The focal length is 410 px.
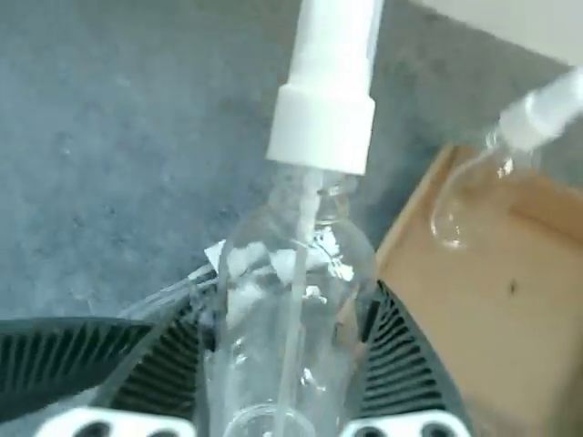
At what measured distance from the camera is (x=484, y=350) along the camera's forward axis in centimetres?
25.6

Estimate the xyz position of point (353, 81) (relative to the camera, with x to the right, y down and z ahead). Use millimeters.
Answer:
(12, -33, 100)

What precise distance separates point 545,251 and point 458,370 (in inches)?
4.12

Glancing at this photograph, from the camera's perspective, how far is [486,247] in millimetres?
287

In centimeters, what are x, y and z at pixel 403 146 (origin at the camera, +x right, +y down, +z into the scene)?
(8.1, -5.9, 33.1)

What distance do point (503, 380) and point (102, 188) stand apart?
0.31 meters

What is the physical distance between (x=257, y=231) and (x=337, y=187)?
2.6cm

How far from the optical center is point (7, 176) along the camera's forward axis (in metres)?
0.34

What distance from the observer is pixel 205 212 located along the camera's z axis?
0.31 metres

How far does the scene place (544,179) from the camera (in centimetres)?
26.4

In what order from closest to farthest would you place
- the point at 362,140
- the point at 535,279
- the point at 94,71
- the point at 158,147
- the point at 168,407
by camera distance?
the point at 168,407, the point at 362,140, the point at 535,279, the point at 158,147, the point at 94,71

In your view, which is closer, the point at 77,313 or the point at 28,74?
the point at 77,313

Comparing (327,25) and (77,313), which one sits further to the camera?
(77,313)

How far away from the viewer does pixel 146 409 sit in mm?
77

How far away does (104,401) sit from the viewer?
0.07 metres

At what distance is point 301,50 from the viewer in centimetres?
10.2

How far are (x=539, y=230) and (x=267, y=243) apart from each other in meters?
0.25

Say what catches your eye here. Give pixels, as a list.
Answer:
- clear bottle (289, 264)
